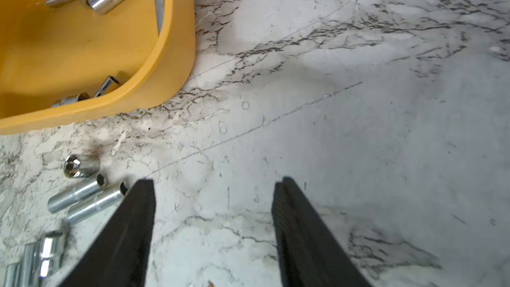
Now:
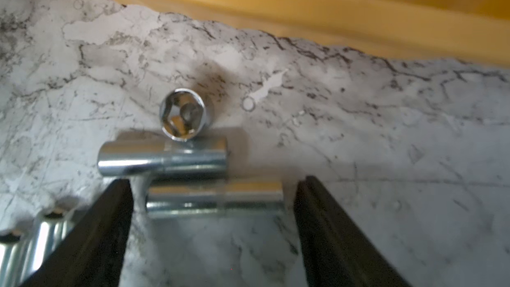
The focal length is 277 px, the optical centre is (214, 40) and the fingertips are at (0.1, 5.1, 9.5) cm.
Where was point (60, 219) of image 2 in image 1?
[39, 246]
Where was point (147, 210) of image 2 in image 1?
[69, 220]
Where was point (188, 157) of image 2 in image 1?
[83, 189]
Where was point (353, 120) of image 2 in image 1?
[155, 141]
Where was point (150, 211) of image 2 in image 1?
[70, 220]
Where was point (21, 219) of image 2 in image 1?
[23, 256]
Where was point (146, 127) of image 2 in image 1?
[72, 183]
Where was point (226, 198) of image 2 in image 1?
[99, 202]
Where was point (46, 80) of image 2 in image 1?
[29, 179]
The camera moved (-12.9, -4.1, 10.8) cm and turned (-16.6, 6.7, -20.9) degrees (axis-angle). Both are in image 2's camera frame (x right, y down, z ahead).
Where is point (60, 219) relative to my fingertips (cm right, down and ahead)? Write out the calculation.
Match in image 1: (39, 246)
Lens distortion: small, but non-square pixels can throw off triangulation
Depth ≈ 10.0 cm
Right of the camera ≈ -5.6 cm
Down from the camera ≈ 6.0 cm
From the fingertips = (right, down, depth) - fingertips = (-5.6, 6.0, 10.0) - (0.1, 5.1, 9.5) = (-5.7, 0.9, 0.5) cm
Between the fingers? no
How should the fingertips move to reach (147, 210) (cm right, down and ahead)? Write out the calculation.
Match in image 1: (69, 220)
Lens distortion: small
With the camera's turn undone = (69, 220) rotated by (16.6, -6.7, 20.9) degrees = (4, 68)
Shift in x = 4 - 147 = -143 px
Pixels from centre = 4 - 214 = -210 px
Depth = (focal length * move right - pixels from centre * move ahead) / shift = (277 * (-12.9) - (-210) * 10.8) / (-143) = (-3573.3 - (-2268)) / (-143) = -1305.3 / (-143) = 9.1 cm
Right of the camera ≈ -2.2 cm
Down from the camera ≈ 5.2 cm
From the fingertips = (right, down, depth) - fingertips = (-2.2, 5.2, 9.1) - (0.1, 5.1, 9.5) = (-2.3, 0.1, -0.4) cm
Between the fingers? maybe
